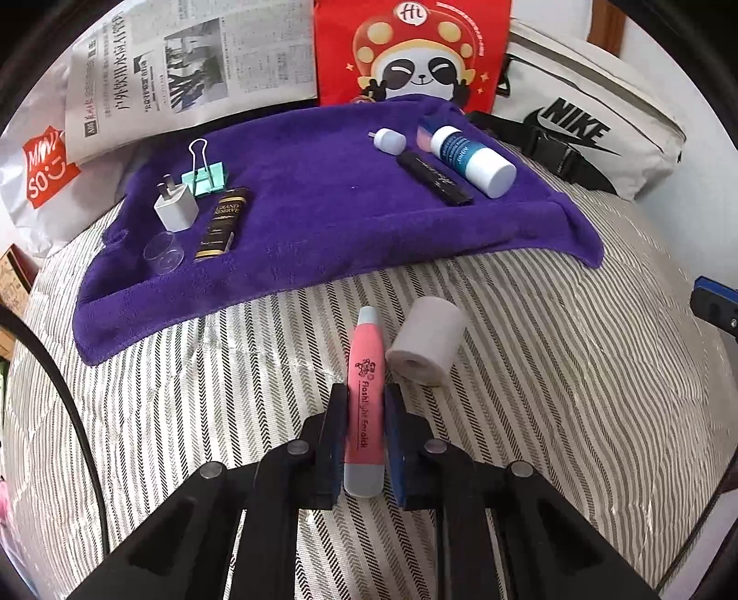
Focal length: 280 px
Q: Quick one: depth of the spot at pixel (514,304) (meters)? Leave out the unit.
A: 0.153
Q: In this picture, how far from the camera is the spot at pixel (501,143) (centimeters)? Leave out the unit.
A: 28.2
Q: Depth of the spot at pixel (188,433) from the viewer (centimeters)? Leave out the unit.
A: 11.4
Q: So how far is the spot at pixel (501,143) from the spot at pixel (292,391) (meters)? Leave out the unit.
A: 0.369
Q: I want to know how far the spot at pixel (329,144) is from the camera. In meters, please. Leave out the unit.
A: 0.240
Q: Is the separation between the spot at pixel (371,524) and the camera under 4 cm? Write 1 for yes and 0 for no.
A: 0
